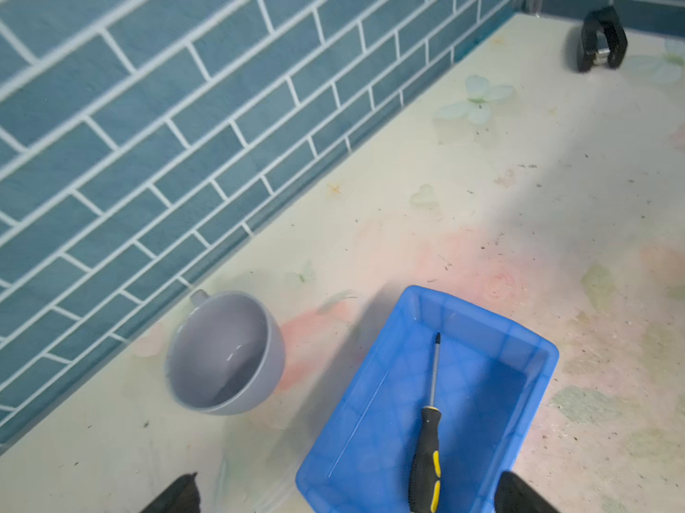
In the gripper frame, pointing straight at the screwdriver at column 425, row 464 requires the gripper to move down.
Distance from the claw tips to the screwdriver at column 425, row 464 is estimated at 208mm.
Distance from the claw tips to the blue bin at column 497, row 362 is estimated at 260mm.
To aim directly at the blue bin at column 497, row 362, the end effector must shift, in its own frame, down.
